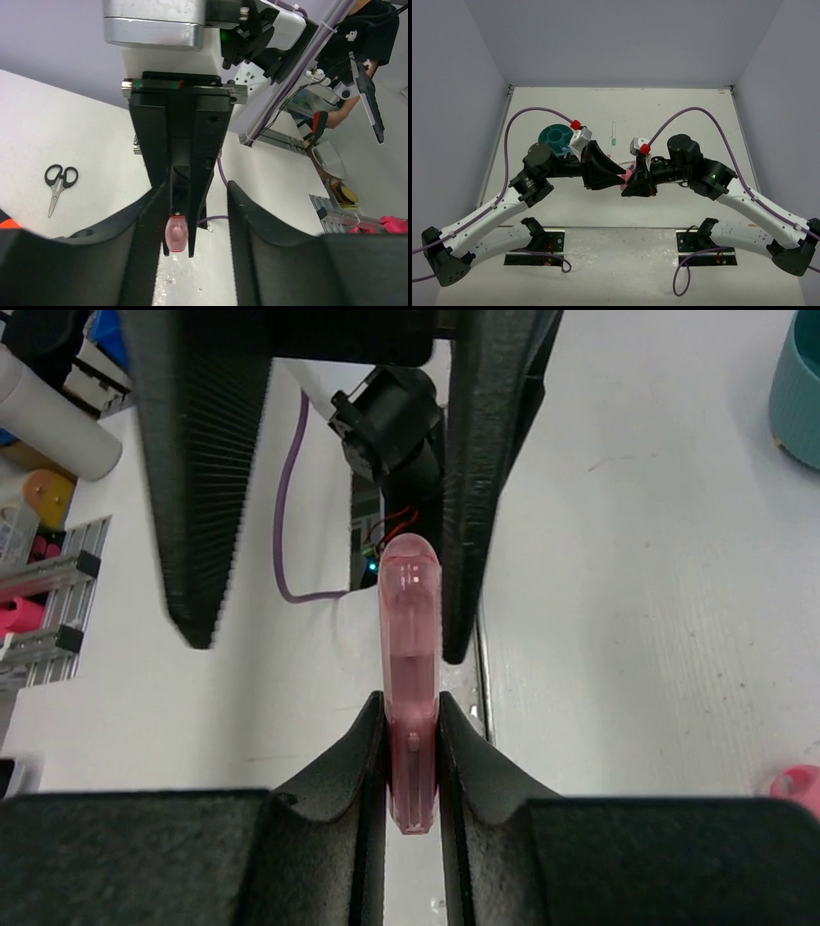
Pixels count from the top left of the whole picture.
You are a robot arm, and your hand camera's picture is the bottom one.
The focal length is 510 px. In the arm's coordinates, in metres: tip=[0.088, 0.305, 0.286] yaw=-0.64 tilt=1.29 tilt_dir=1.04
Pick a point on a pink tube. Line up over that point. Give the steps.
Pink tube: pixel (411, 630)
Where the gripper would land: (415, 685)
Offset right in the picture ≈ 0.014 m
Offset up in the picture ≈ 0.001 m
Picture right, in the arm's axes = (cos(yaw), sin(yaw)) = (cos(-0.64), sin(-0.64)) = (0.802, -0.597)
Picture up, in the arm's axes = (-sin(yaw), cos(yaw)) = (0.597, 0.802)
Move = offset right × picture right + offset up × picture up = 0.014 × (0.802, -0.597) + 0.001 × (0.597, 0.802) = (0.012, -0.008) m
Goal = tip + move = (0.088, 0.305) + (0.012, -0.008) = (0.100, 0.297) m
Length of the move = √(0.012² + (-0.008)²) = 0.014 m
Lined up already (within 0.02 m)? 0.014 < 0.02, so yes
